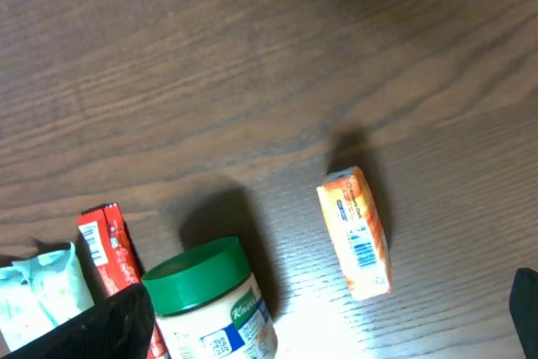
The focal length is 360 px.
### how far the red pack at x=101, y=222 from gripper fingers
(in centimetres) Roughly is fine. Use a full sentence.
The Euclidean distance from the gripper fingertips to the red pack at x=101, y=222 is 24 cm.

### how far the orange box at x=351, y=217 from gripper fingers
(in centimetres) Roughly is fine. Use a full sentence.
The Euclidean distance from the gripper fingertips to the orange box at x=351, y=217 is 11 cm.

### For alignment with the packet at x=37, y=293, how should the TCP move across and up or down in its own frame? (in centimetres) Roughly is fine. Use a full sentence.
The in-plane displacement from the gripper axis to the packet at x=37, y=293 amounts to 21 cm left and 11 cm down.

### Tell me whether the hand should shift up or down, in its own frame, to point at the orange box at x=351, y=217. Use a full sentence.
To aim directly at the orange box at x=351, y=217, the end effector must shift, in its own frame, down.

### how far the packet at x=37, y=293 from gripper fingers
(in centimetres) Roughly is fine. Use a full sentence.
The Euclidean distance from the gripper fingertips to the packet at x=37, y=293 is 27 cm.

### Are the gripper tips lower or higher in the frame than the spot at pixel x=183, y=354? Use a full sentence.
In the frame, the gripper tips appear higher than the spot at pixel x=183, y=354.

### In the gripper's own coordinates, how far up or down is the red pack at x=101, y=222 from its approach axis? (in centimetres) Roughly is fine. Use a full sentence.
The up/down offset of the red pack at x=101, y=222 from the tool axis, in the gripper's frame, is 7 cm down.

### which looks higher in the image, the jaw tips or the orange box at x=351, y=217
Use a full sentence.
In the image, the orange box at x=351, y=217 appears higher than the jaw tips.

